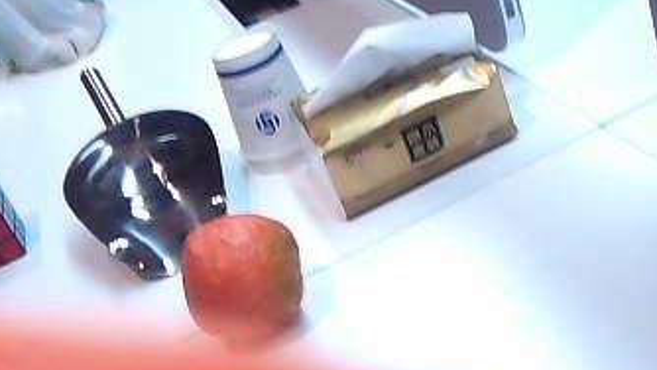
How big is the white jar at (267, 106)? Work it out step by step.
Real size ≈ 9.9 cm
Endpoints: (244, 35), (284, 156)
Size in pixels = √((284 − 244)² + (156 − 35)²) = 127 px
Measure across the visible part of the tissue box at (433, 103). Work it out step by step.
Real size ≈ 13.2 cm
Endpoints: (324, 157), (499, 72)
Size in pixels = √((499 − 324)² + (157 − 72)²) = 195 px
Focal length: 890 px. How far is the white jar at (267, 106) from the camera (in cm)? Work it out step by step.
Depth = focal length × real size ÷ size in pixels = 890 × 9.9 ÷ 127 = 69.4 cm
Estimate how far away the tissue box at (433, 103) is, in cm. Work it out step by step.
Depth = focal length × real size ÷ size in pixels = 890 × 13.2 ÷ 195 = 60.2 cm
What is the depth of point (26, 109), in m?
1.046
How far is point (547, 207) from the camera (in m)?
0.546
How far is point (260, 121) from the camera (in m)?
0.690
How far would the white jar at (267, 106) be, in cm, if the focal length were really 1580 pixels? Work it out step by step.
Depth = focal length × real size ÷ size in pixels = 1580 × 9.9 ÷ 127 = 123.2 cm
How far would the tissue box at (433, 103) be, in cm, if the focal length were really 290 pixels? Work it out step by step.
Depth = focal length × real size ÷ size in pixels = 290 × 13.2 ÷ 195 = 19.6 cm
